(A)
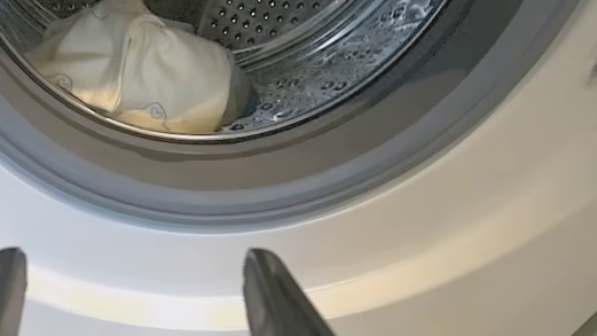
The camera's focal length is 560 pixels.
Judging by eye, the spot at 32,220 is 0.321 m from the camera.
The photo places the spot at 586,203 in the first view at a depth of 0.357 m.
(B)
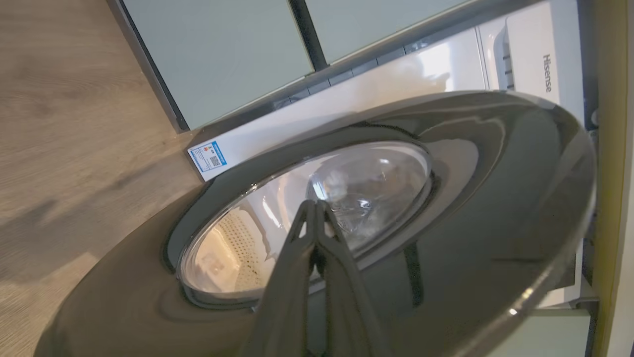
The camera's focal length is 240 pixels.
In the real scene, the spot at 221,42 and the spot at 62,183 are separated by 0.425 m, point to point.
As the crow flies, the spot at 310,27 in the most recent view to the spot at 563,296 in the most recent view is 0.710 m.
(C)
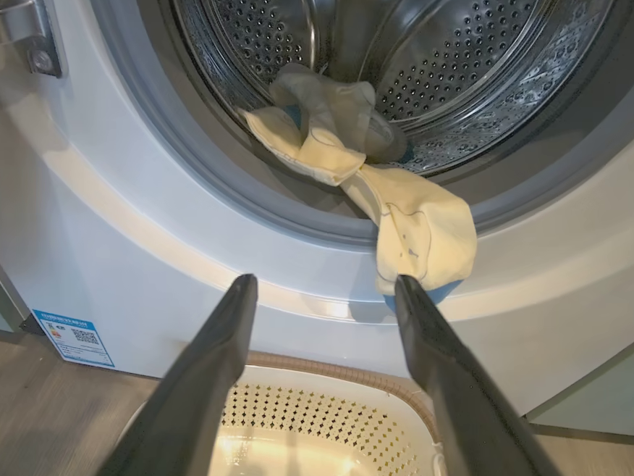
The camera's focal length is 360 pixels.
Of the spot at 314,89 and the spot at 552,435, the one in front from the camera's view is the spot at 314,89.
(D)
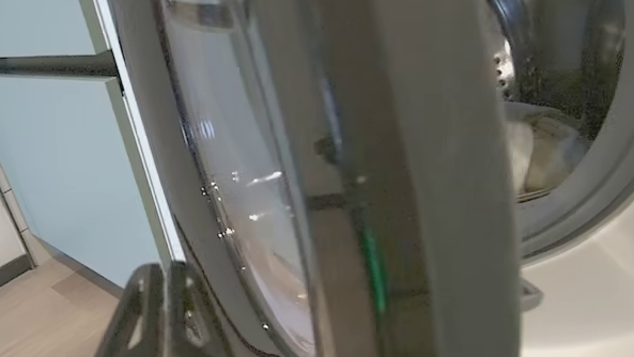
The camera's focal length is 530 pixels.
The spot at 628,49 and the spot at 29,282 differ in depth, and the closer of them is the spot at 628,49.
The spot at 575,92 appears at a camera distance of 0.316 m.
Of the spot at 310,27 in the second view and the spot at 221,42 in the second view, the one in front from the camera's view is the spot at 310,27 in the second view.
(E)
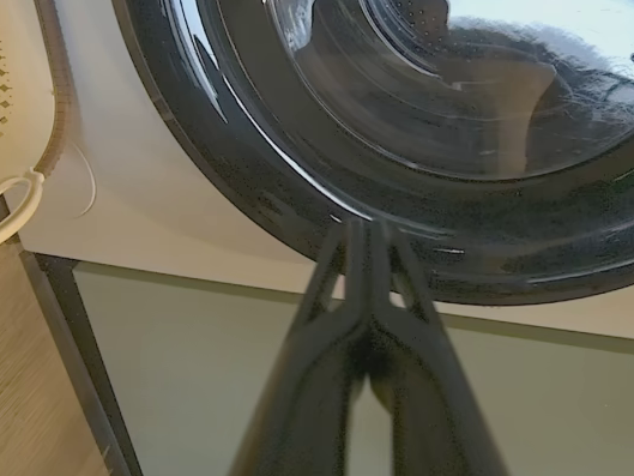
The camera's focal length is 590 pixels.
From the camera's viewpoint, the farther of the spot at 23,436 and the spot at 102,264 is the spot at 23,436.
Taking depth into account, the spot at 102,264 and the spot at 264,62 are 0.316 m apart.
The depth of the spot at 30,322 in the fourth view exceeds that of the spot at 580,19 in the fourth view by 0.713 m.
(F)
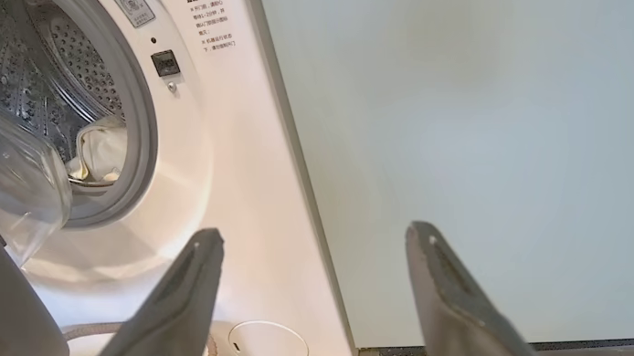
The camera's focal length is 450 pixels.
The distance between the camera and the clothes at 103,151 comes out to 0.624 m.
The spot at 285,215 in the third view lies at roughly 0.276 m from the camera.
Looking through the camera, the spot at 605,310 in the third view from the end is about 0.359 m away.
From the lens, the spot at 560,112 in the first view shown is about 0.337 m away.
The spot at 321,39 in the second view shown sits 0.412 m from the camera.
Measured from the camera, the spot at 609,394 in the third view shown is 0.377 m away.
